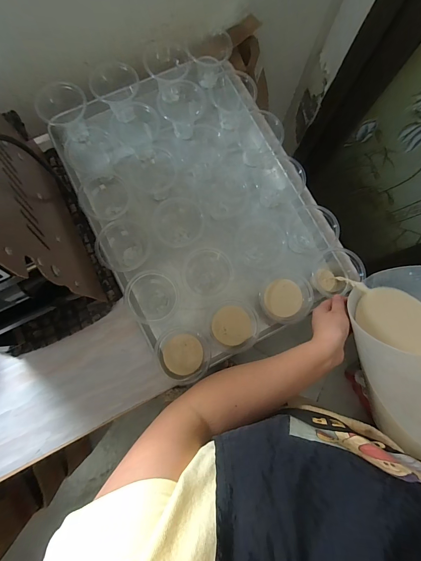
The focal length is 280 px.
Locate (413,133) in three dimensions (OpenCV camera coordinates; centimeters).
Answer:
(57.1, -41.3, 79.4)

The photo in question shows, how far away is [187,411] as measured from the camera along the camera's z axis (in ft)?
0.973

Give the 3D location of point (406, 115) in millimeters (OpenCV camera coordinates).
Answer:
(547, -462, 788)

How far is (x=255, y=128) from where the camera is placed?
0.603 m

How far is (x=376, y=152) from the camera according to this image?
0.937 metres

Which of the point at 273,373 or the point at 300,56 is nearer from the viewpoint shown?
the point at 273,373

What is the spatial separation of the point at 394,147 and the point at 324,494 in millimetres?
1012

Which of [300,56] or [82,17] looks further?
[300,56]

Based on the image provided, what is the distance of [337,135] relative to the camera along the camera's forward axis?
1014 mm

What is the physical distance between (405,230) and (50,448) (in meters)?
1.173

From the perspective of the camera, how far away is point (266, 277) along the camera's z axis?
0.573 metres

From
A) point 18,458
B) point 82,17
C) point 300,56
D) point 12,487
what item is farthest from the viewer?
point 300,56

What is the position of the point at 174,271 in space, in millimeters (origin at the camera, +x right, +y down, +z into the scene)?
(-70, -18, 555)

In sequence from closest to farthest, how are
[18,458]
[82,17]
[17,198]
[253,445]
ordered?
1. [253,445]
2. [17,198]
3. [18,458]
4. [82,17]

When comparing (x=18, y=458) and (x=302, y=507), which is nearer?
(x=302, y=507)

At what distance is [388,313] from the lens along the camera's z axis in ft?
1.547

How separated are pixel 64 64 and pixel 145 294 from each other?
20.07 inches

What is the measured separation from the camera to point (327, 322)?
1.397 feet

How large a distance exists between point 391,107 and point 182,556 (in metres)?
1.078

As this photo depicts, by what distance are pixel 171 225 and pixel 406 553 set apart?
51.8cm

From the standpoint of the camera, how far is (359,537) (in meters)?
0.165

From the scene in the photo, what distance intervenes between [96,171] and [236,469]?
1.928 feet

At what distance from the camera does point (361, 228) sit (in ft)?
3.761
